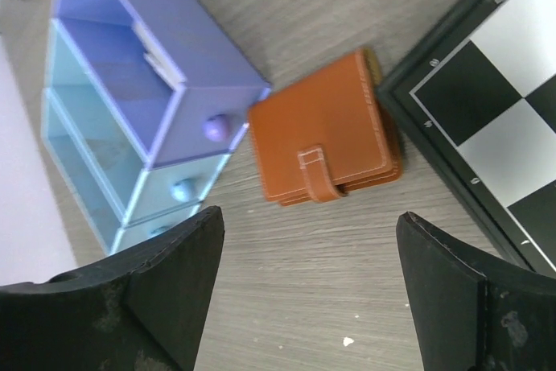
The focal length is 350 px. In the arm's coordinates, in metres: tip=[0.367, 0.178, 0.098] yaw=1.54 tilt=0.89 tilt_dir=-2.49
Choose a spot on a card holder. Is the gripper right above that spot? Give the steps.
Card holder: at (323, 129)
Where the gripper would land: (387, 185)
Offset right in the picture ~ -0.040 m
Offset up in the picture ~ 0.031 m
Picture right, in the arm's axes = (cos(yaw), sin(yaw)) = (cos(1.54), sin(1.54)) = (0.031, 1.000)
Picture up, in the arm's axes = (-sin(yaw), cos(yaw)) = (-1.000, 0.031)
Move = offset right * picture right + offset up * picture up = -0.040 * (0.031, 1.000) + 0.031 * (-1.000, 0.031) = (-0.032, -0.039) m
Target = tip + move = (0.367, 0.178) + (-0.032, -0.039) = (0.335, 0.139) m
Length of the move = sqrt((-0.032)**2 + (-0.039)**2) = 0.050 m
Lined up (within 0.02 m)? 0.050 >= 0.02, so no
